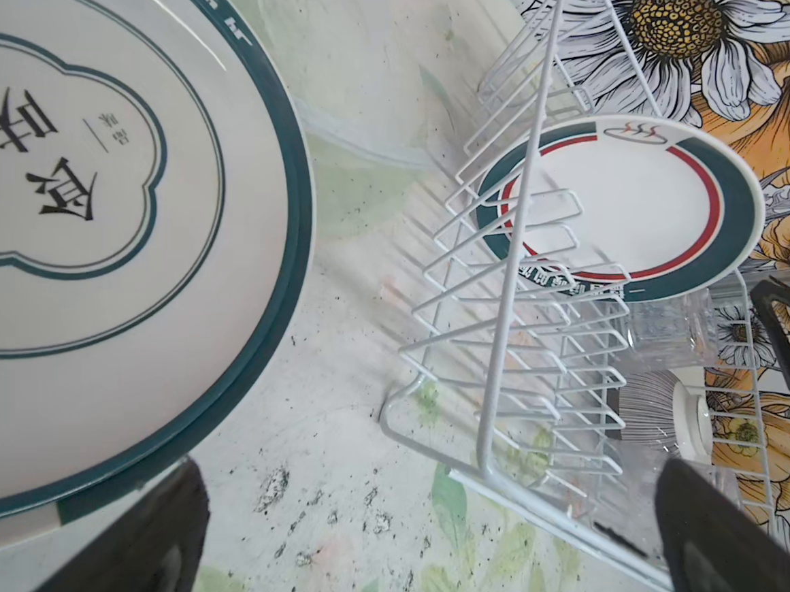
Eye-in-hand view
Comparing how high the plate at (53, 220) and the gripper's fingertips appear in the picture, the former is higher.
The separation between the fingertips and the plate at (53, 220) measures 144 millimeters.
